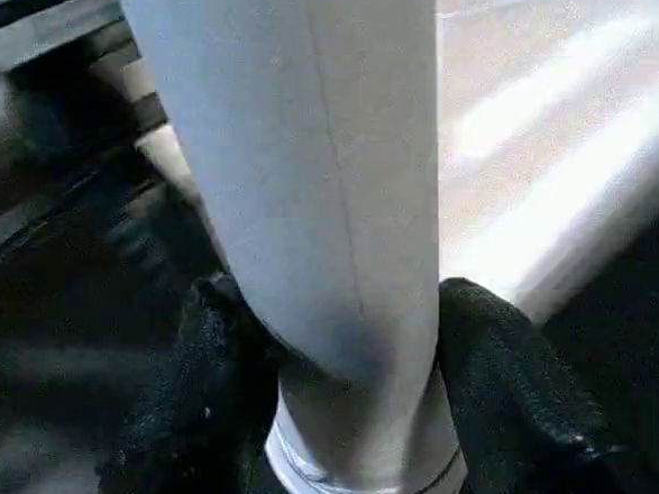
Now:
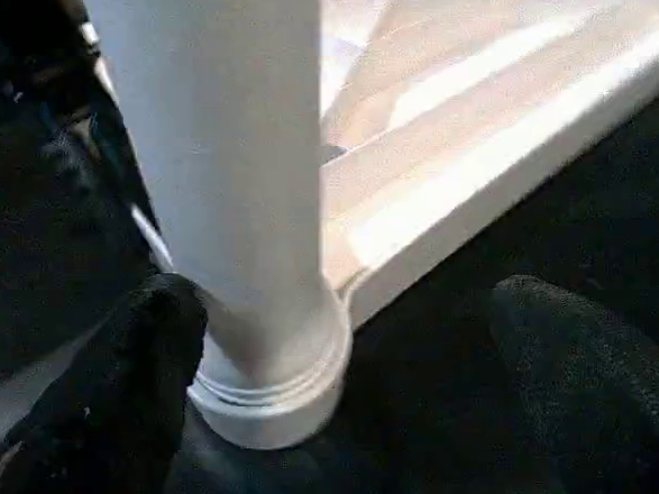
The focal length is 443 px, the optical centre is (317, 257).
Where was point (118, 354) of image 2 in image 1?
on the gripper
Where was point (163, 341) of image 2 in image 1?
on the gripper
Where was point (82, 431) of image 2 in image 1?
on the gripper
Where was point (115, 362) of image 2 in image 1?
on the gripper
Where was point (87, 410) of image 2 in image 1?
on the gripper
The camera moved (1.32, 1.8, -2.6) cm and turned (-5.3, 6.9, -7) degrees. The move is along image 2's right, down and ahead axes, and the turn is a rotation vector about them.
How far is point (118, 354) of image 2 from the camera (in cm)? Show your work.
Same point in image 1: it moves with the camera, so can't triangulate
Depth: about 6.8 cm
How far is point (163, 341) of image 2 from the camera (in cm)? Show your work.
Same point in image 1: it moves with the camera, so can't triangulate
Depth: about 7.7 cm
